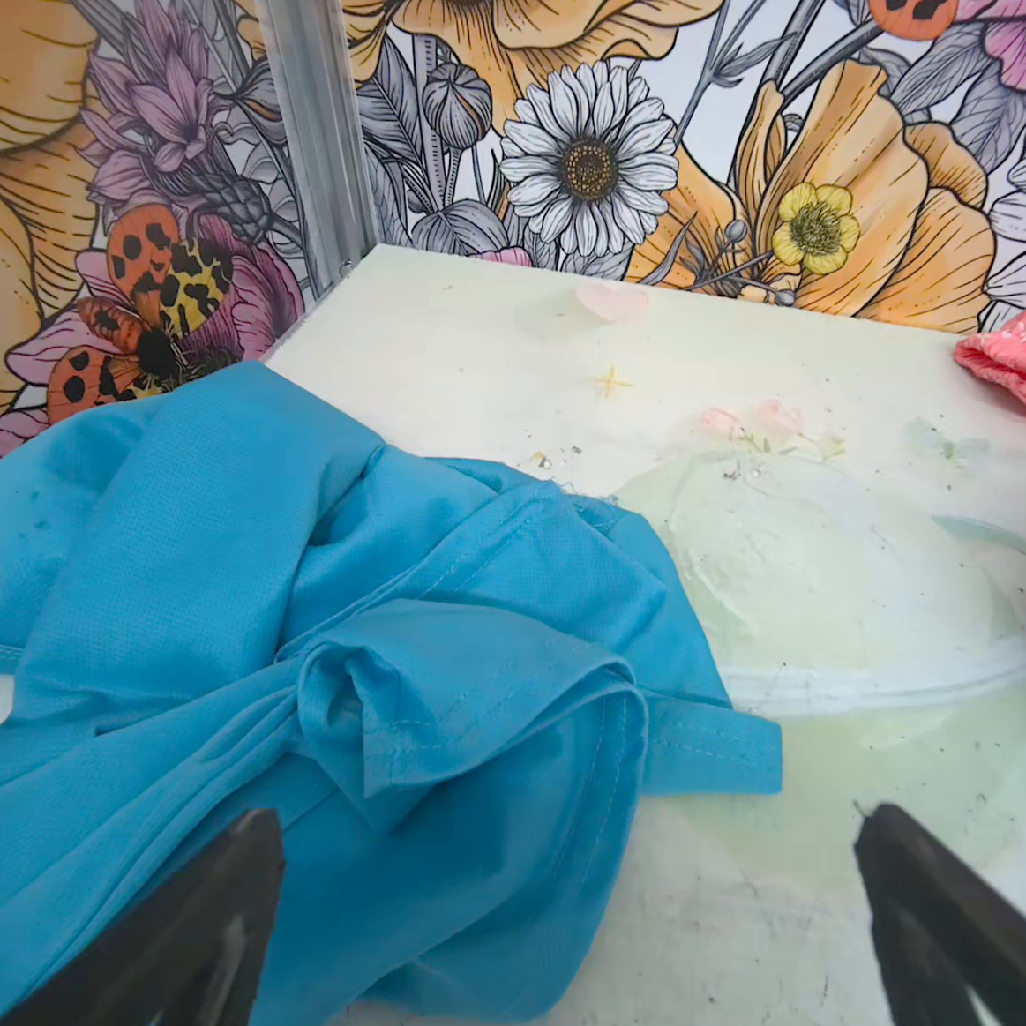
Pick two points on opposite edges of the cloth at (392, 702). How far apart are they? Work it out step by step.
Real span ≈ 23.0 cm
Endpoints: (7, 720), (722, 687)
Span in pixels = √((722 − 7)² + (720 − 687)²) = 716 px
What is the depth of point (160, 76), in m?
0.31
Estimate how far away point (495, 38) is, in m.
0.39
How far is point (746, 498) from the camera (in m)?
0.30
